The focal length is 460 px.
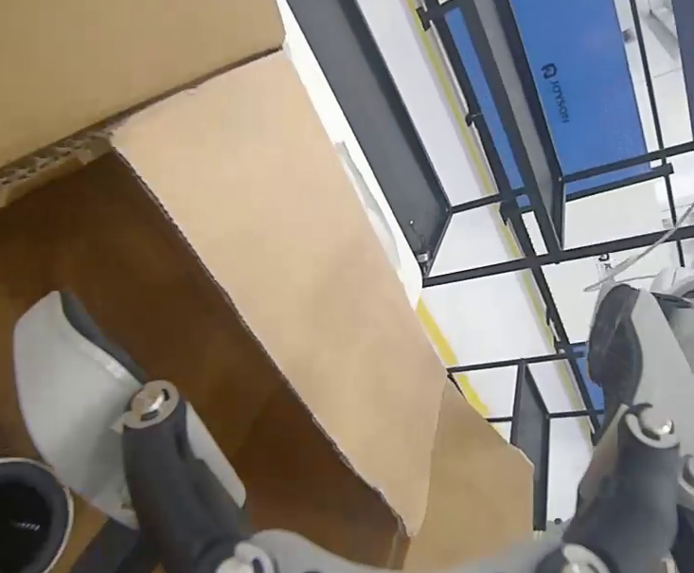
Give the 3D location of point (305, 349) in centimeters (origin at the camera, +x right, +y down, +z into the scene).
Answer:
(-1.7, 2.6, 19.5)

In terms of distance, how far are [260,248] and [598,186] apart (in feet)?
10.392

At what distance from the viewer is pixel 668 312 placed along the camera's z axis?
249mm

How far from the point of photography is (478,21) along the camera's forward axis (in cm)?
70.0

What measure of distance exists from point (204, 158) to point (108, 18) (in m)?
0.049

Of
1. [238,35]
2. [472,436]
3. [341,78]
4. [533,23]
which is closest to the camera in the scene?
[238,35]

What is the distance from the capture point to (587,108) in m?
2.585

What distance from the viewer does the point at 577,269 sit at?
320.0cm

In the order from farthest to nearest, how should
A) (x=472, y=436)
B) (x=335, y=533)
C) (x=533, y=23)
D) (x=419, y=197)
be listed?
1. (x=533, y=23)
2. (x=419, y=197)
3. (x=472, y=436)
4. (x=335, y=533)

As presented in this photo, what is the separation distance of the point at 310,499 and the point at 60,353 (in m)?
0.215

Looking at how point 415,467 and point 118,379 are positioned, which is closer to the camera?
point 118,379

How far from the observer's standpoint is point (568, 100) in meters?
2.603

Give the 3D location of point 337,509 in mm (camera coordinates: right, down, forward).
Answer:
(-5, 125, 259)

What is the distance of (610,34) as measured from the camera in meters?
2.291

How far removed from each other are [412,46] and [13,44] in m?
2.826

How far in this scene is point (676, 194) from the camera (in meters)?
2.906

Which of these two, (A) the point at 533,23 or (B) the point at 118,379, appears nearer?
(B) the point at 118,379

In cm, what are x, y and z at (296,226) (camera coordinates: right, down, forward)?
(-2.2, -2.6, 20.4)

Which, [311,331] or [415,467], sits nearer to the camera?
[311,331]

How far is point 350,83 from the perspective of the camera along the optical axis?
1.039 m

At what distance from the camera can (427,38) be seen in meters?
2.718

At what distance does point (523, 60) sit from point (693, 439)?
1.147 metres

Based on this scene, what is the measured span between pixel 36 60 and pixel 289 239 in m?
0.104
